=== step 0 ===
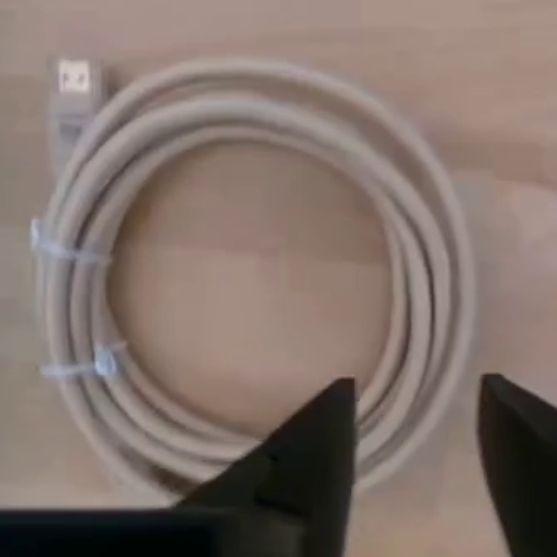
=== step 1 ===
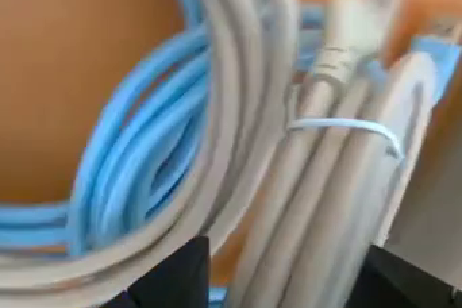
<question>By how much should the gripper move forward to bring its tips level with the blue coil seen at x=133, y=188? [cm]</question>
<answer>About 3.5 cm.</answer>
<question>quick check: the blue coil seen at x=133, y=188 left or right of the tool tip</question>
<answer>For the blue coil seen at x=133, y=188, it's left.</answer>
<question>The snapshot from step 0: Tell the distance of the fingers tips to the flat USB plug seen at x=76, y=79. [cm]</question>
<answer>Looks like 14.8 cm.</answer>
